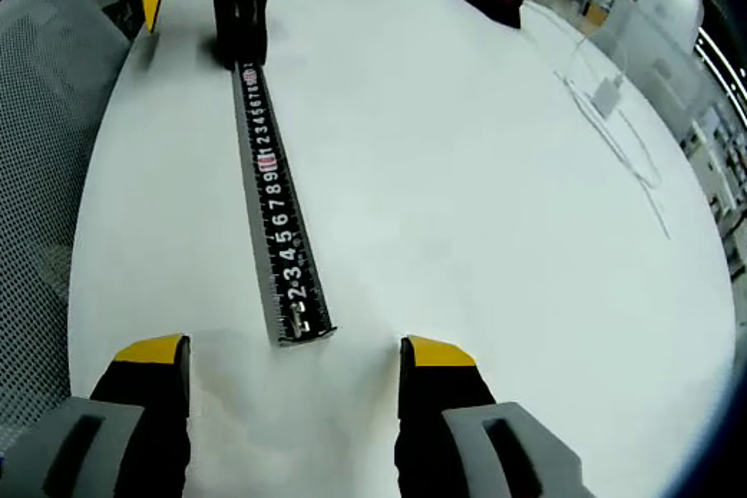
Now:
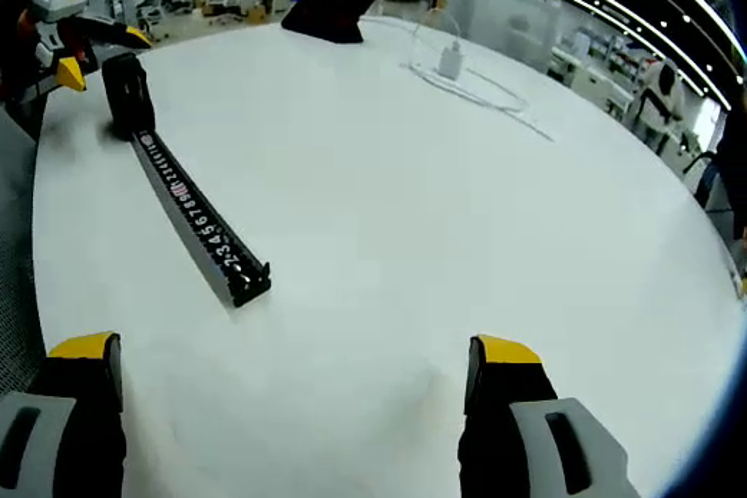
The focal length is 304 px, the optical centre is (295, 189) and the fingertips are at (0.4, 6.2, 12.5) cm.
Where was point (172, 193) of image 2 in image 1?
[257, 164]
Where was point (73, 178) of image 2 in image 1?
[155, 103]
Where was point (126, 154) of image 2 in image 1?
[223, 85]
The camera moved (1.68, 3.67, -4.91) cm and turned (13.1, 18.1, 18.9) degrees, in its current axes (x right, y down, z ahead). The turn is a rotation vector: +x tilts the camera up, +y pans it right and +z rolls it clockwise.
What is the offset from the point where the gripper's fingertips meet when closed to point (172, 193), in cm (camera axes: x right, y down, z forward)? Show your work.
Same point in image 1: (257, 164)
Lens distortion: small
Without the rotation = (257, 164) rotated by (-13.1, -18.1, -18.9) degrees = (157, 267)
Shift in y = 267 - 193 = 74 px
Pixels from centre = 267 - 189 = 78 px
Depth = (focal length × move down - pixels from centre × move ahead) / shift = (304 × 3.67 - 78 × (-4.91)) / 74 = (1115.68 - (-382.98)) / 74 = 1498.66 / 74 = 20.3 cm
Right of the camera ≈ -8.7 cm
Down from the camera ≈ 0.3 cm
Offset = (right, down, depth) - fingertips = (-8.7, 0.3, 20.3) - (0.4, 6.2, 12.5) = (-9.1, -5.9, 7.8) cm
If I closed now, would that point be between the fingertips? no
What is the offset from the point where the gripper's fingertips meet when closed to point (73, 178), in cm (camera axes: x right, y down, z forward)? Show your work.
Same point in image 1: (155, 103)
Lens distortion: too large to triangulate
Estimated depth ≈ 23.8 cm
Right of the camera ≈ -21.5 cm
Down from the camera ≈ -1.0 cm
Offset = (right, down, depth) - fingertips = (-21.5, -1.0, 23.8) - (0.4, 6.2, 12.5) = (-21.9, -7.2, 11.3) cm
If I closed now, would that point be between the fingertips? no
